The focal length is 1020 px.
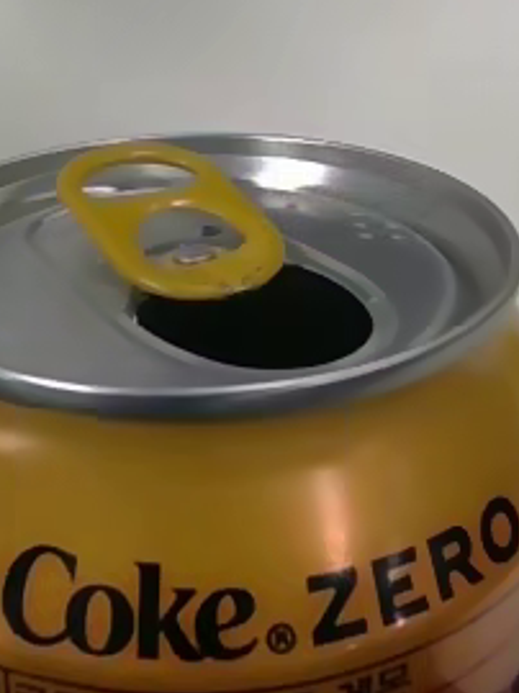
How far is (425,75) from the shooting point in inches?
15.84

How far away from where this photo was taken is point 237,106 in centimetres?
41.7

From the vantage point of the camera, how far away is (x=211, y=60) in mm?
430

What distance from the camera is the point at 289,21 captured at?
1.407 feet
